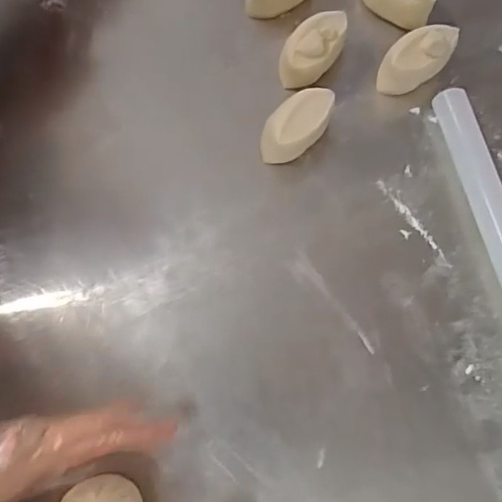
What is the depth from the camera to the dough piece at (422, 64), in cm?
42.8
